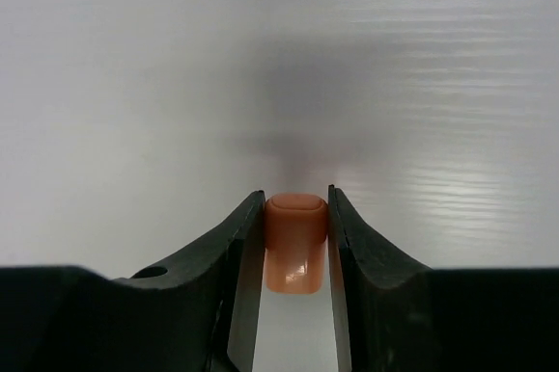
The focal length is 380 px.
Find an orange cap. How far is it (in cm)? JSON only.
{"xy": [294, 217], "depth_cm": 13.8}
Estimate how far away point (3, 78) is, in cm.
18.7
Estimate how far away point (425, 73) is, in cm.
15.5
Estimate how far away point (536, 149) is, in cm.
15.8
